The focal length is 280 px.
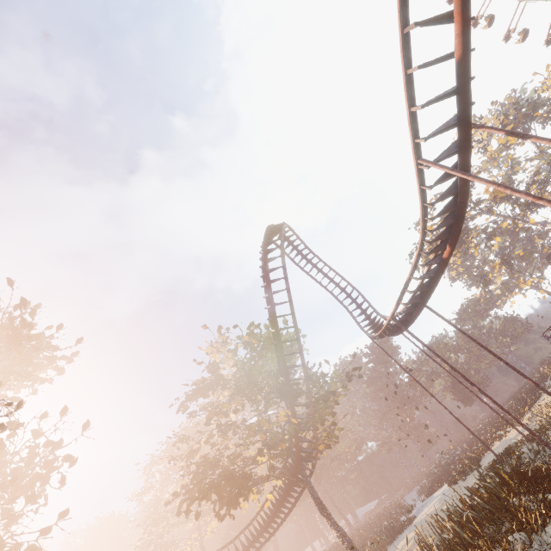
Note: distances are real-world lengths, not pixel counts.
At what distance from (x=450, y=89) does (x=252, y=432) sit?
19648 millimetres

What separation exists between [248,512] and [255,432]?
1894 inches

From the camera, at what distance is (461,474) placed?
82.6ft

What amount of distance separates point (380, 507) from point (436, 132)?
3538 inches

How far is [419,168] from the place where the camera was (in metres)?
9.53

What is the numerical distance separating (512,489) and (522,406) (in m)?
23.8

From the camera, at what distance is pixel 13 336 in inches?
464

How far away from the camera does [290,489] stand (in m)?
21.8

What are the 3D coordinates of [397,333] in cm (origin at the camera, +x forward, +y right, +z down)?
(1978, 875, 417)

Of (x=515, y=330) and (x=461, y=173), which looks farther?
(x=515, y=330)

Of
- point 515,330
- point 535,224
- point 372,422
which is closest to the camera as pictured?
point 535,224

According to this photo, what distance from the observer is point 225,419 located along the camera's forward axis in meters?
64.4

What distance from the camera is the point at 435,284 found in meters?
14.2

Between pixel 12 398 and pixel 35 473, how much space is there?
203 inches

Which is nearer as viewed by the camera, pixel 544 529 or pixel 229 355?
pixel 544 529

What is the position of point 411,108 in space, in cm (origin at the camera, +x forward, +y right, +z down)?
(830, 411, -502)

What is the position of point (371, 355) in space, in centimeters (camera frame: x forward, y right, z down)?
(7156, 2494, 2069)

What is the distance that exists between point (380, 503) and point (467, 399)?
46.6m

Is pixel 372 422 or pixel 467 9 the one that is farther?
pixel 372 422

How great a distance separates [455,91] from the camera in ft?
26.0

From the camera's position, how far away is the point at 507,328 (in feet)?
196

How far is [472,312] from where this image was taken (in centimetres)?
6506

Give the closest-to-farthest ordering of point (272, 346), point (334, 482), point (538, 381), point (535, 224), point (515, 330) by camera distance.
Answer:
1. point (272, 346)
2. point (538, 381)
3. point (535, 224)
4. point (515, 330)
5. point (334, 482)
